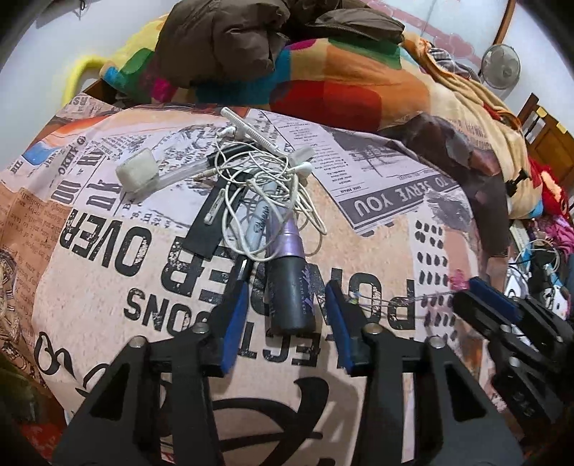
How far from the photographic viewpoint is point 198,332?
2.89 inches

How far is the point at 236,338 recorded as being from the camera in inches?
3.34

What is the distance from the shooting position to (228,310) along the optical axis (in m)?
0.090

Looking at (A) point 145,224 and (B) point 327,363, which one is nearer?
(B) point 327,363

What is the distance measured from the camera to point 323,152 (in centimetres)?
21.4

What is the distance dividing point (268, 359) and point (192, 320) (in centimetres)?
5.4

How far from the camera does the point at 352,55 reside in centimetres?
25.9

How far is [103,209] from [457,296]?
29.7cm

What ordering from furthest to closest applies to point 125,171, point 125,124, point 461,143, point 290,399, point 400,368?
point 461,143, point 125,124, point 125,171, point 290,399, point 400,368

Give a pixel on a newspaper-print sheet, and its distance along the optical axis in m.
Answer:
(151, 265), 0.135 m

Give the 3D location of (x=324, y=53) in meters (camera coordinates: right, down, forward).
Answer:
(0.056, -0.273, 0.252)

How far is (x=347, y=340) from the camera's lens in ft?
0.241

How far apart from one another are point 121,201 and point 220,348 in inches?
6.62

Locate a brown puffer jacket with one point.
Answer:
(230,39)

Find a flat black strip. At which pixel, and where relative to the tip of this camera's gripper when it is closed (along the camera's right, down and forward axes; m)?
(212, 219), offset (-0.054, -0.044, 0.023)

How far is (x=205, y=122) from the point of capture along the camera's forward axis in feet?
0.720

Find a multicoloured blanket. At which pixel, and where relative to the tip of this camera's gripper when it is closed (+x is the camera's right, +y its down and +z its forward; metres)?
[341,82], offset (0.084, -0.264, 0.146)

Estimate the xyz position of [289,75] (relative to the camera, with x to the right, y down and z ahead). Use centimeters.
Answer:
(0.3, -24.1, 27.7)

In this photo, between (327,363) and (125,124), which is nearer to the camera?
(327,363)

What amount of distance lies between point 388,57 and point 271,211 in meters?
0.386

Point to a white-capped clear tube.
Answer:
[144,176]

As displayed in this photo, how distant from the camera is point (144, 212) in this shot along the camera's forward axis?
0.155m
